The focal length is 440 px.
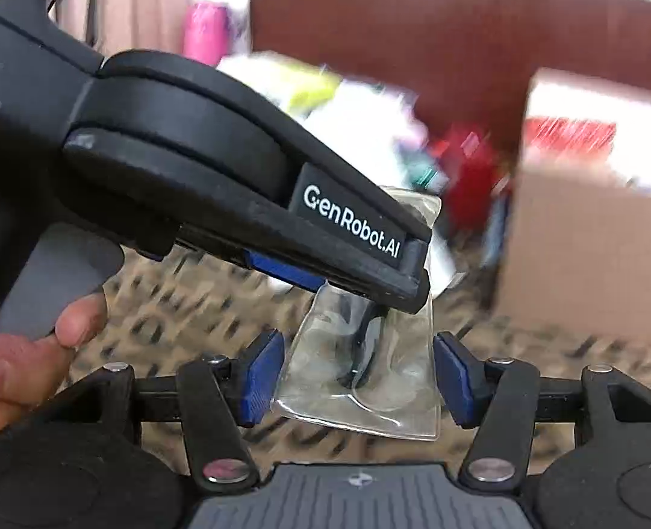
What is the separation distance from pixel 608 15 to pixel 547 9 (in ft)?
0.233

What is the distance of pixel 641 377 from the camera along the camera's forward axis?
0.236 metres

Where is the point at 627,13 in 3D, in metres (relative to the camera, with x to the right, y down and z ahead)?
(0.321, -0.265, 0.345)

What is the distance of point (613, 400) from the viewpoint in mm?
76

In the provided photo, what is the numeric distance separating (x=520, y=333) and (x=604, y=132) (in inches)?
11.43

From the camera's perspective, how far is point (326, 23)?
505 mm

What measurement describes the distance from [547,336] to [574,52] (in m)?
0.326

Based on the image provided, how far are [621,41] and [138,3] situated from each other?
1.977 ft

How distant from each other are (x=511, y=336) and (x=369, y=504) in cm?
25.6

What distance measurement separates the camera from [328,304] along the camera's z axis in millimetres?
145

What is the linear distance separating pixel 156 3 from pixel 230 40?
12.6cm

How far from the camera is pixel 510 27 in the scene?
0.415 meters

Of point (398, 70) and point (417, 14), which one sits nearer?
point (417, 14)

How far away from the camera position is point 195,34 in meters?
0.540

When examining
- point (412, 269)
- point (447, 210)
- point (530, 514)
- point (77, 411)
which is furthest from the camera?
point (447, 210)

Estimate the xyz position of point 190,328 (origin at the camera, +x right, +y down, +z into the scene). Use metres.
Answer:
(-0.090, 0.043, 0.289)

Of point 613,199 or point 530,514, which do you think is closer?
point 530,514

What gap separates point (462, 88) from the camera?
1.560 feet

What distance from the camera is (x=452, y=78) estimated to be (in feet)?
1.555

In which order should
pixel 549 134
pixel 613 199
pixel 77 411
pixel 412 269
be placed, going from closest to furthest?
pixel 77 411 < pixel 412 269 < pixel 613 199 < pixel 549 134

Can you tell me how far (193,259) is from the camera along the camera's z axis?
1.172 ft

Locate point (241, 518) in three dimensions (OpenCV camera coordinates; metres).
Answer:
(-0.011, 0.033, 0.050)

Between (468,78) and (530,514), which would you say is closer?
(530,514)
